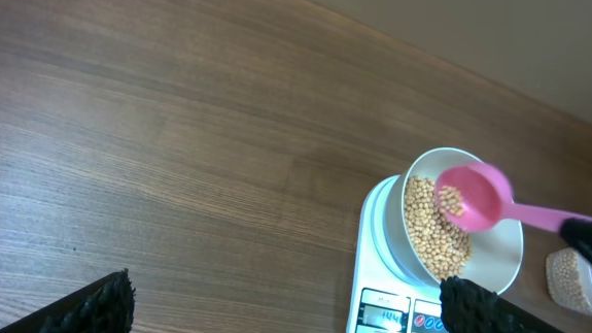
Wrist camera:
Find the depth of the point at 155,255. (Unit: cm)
34.3 cm
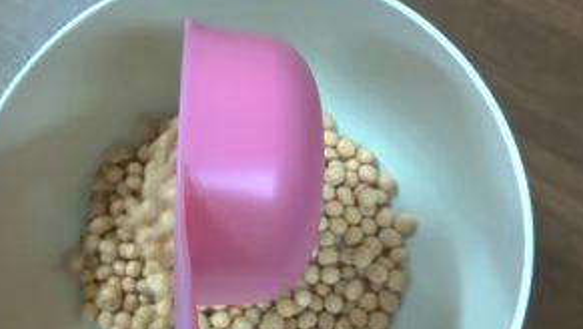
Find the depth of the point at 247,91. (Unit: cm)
14.2 cm
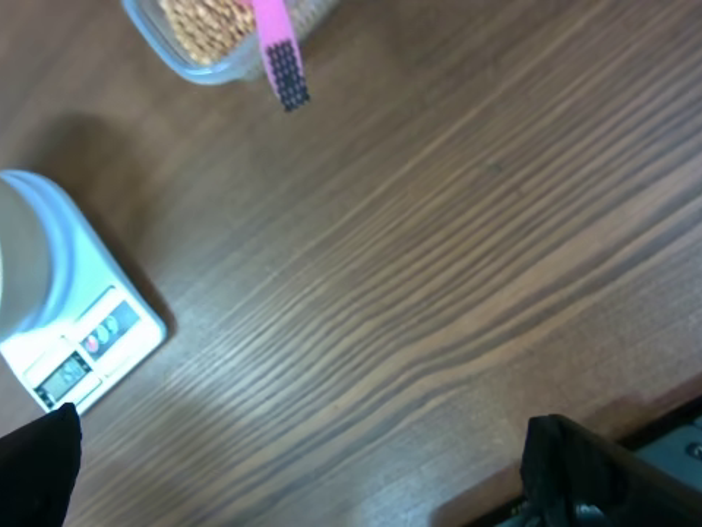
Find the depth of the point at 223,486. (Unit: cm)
39.3 cm
